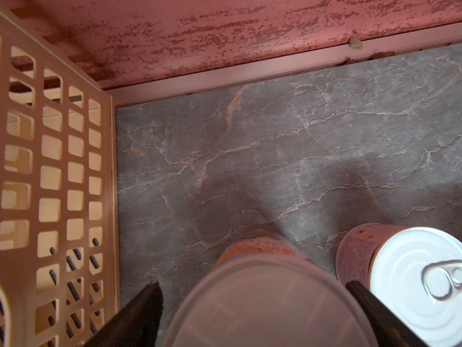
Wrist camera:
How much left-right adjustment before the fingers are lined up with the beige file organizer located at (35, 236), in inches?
5 to the left
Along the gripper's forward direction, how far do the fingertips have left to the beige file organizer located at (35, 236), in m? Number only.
0.04
